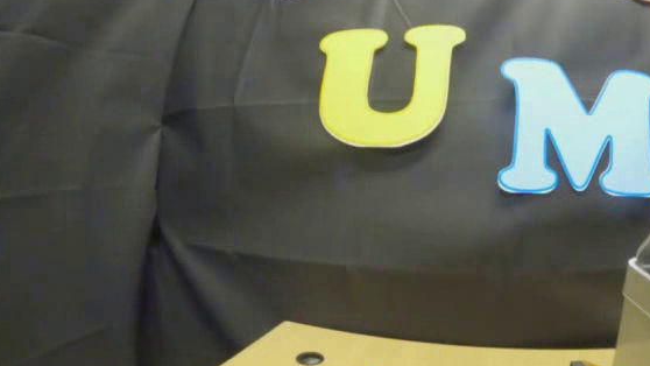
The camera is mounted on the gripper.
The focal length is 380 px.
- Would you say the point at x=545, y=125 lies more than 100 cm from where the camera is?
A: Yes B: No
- B
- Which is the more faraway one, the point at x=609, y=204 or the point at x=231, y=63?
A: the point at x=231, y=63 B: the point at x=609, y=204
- A
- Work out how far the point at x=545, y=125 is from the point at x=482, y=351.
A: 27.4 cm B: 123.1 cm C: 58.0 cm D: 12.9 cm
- C
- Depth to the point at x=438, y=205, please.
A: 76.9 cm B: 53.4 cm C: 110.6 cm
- A
